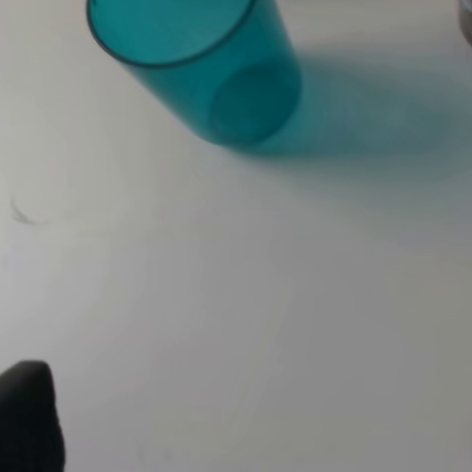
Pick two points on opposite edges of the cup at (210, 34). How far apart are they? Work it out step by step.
Actual size ≈ 7.1 cm
Endpoints: (123, 66), (277, 10)
Apparent size = √((277 - 123)² + (66 - 10)²) = 164 px
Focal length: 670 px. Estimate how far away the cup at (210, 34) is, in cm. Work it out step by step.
Depth = focal length · actual size / apparent size = 670 · 7.1 / 164 = 29.0 cm
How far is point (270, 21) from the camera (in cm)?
28.7
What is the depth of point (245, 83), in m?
0.293
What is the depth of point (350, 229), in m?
0.319
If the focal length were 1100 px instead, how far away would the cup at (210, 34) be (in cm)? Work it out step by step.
Depth = focal length · actual size / apparent size = 1100 · 7.1 / 164 = 47.6 cm
